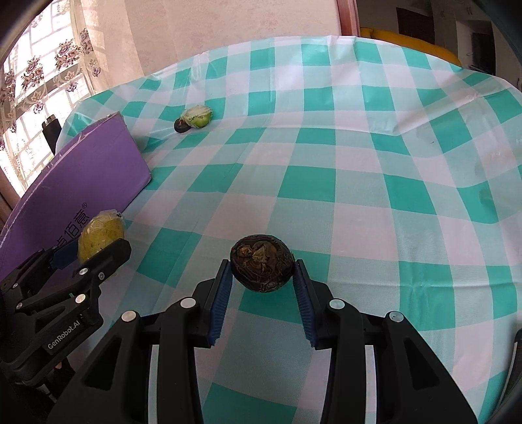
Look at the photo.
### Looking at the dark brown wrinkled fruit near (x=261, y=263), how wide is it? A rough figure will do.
About 4 cm.

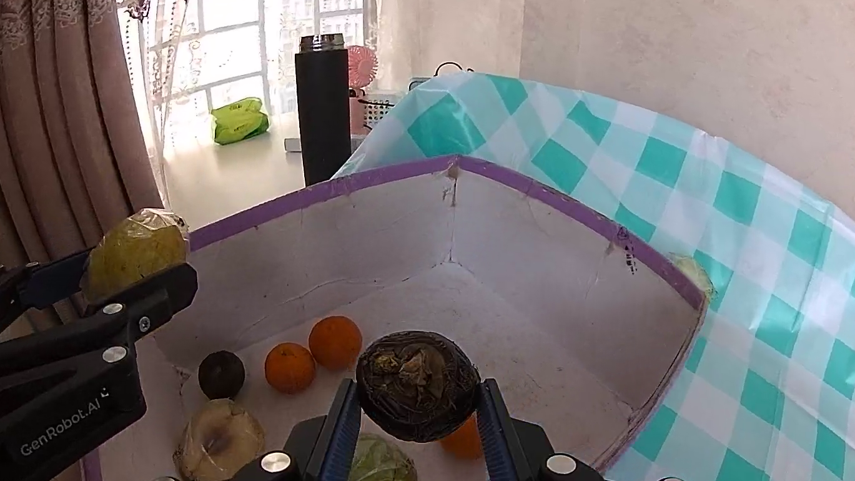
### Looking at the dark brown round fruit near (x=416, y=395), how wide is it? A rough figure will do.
About 4 cm.

